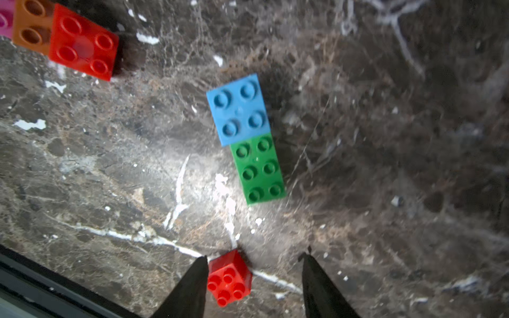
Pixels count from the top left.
hey which is further back, the green brick at <255, 157> or the blue brick at <236, 101> -> the green brick
Check whether the width of the blue brick at <236, 101> is under 3 inches. True or false? -> true
